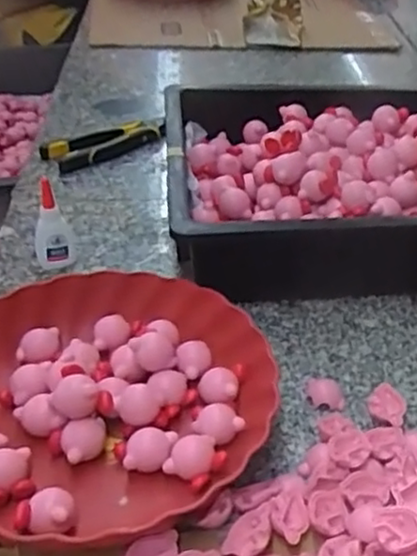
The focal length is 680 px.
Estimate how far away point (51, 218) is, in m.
0.611
